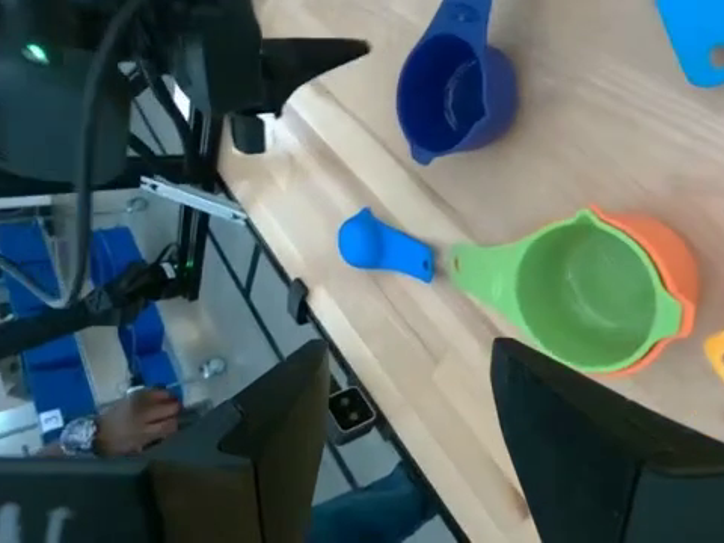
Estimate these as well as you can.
How long is a straight line from the fingertips to the orange cup at 674,272? [millimetres]
=> 176
Tell me the along-axis distance from the gripper's tips to the green cup at 582,294. [millimetres]
=> 172
how far is the green cup at 582,294 off the gripper centerline, left or right? [millimetres] Count left as positive.
=> -122
